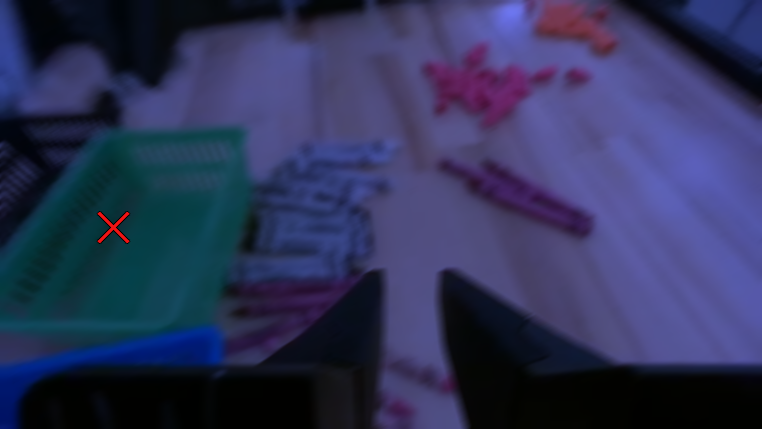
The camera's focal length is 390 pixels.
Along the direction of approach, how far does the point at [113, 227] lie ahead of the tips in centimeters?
16.1
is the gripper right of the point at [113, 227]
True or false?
True
